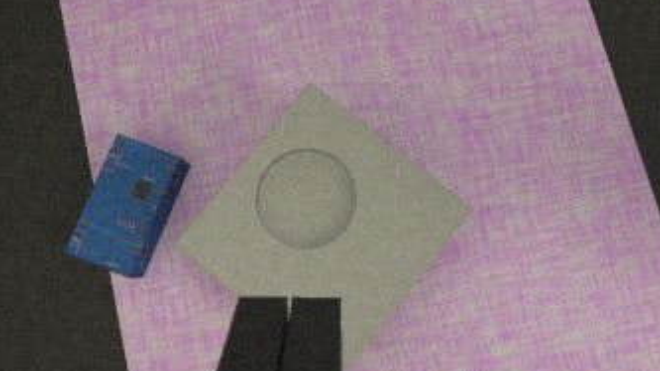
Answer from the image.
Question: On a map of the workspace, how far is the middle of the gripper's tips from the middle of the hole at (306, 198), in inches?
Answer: 2 inches

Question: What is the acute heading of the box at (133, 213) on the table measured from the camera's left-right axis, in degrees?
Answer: 69°

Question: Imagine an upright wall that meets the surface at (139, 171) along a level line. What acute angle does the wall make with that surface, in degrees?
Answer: 90°

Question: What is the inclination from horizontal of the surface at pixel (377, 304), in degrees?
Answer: 0°

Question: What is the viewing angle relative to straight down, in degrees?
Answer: 8°

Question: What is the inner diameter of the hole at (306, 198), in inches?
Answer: 2 inches

